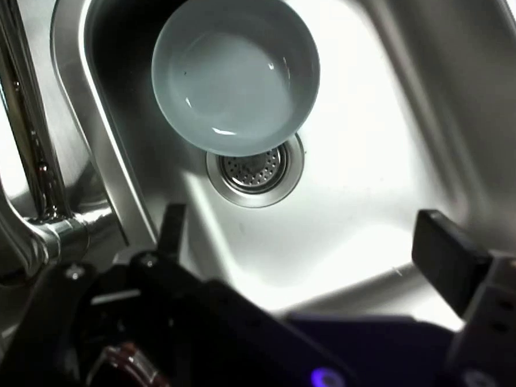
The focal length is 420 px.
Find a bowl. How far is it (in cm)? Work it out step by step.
Pixel: (236, 70)
Endpoints: (151, 71), (319, 71)
Size in pixels = 319 - 151 = 168 px
Physical size ~ 18.0 cm
Distance = focal length * physical size / size in pixels = 420 * 18.0 / 168 = 45.0 cm
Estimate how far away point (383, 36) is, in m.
0.493
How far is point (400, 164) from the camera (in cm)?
50.2
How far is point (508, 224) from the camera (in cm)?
44.4
